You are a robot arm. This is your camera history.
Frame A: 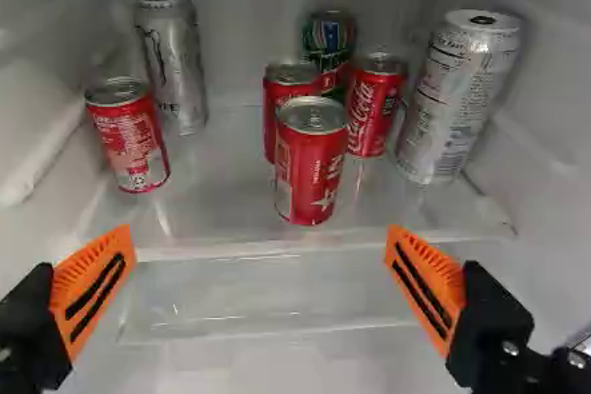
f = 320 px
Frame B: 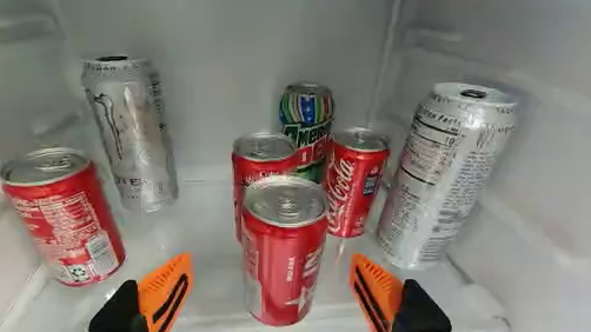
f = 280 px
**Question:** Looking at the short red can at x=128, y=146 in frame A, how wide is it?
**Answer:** ~50 millimetres

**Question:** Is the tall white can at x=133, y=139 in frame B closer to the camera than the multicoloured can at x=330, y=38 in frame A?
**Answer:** yep

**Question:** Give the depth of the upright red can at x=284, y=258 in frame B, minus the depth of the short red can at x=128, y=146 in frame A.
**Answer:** -112 millimetres

